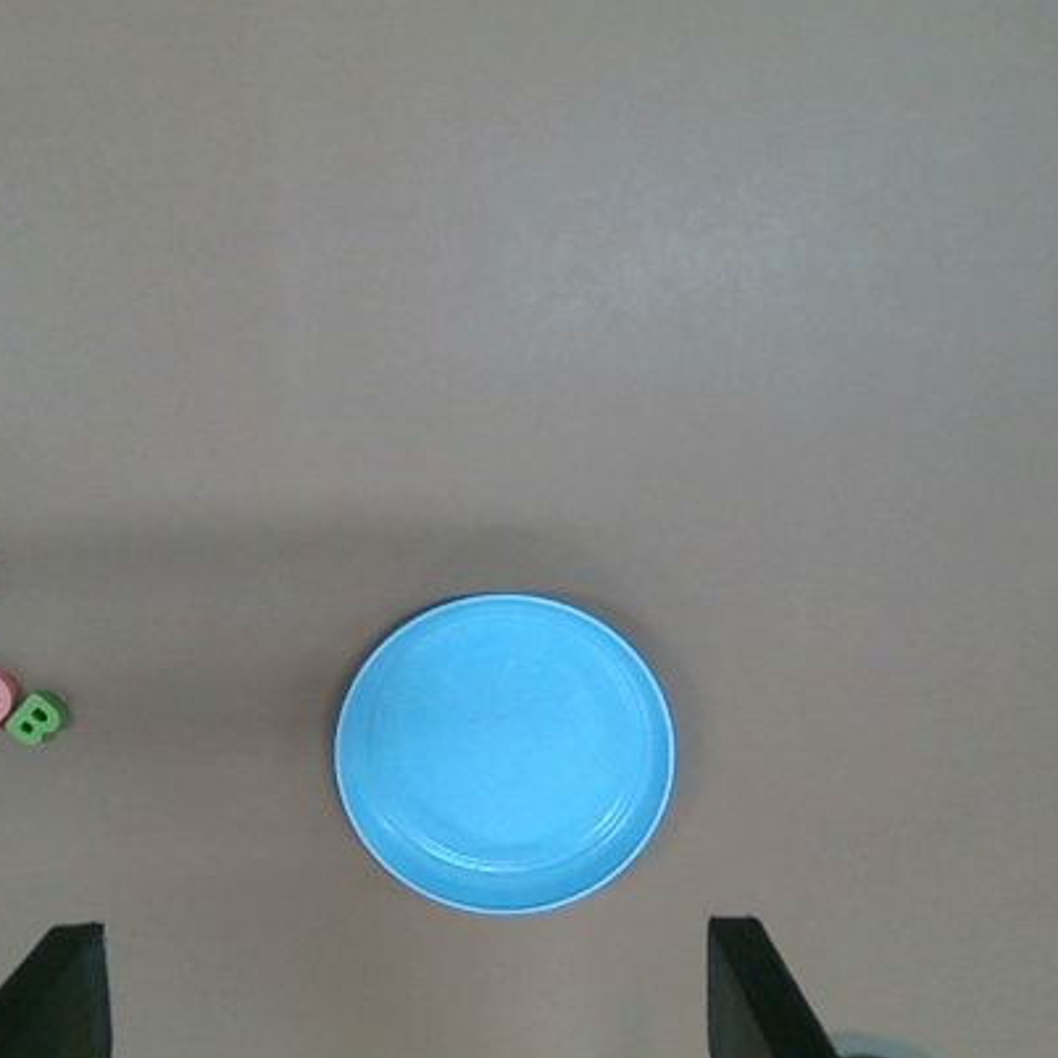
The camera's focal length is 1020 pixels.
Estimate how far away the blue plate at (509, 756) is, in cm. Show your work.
Real size ≈ 19.9 cm
Opposite edges: (335, 755), (675, 755)
Size in pixels = 675 - 335 = 340 px
Depth = focal length · real size / size in pixels = 1020 · 19.9 / 340 = 59.7 cm
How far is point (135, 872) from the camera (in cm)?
63.7
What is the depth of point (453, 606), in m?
0.575
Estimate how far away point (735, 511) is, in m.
0.587
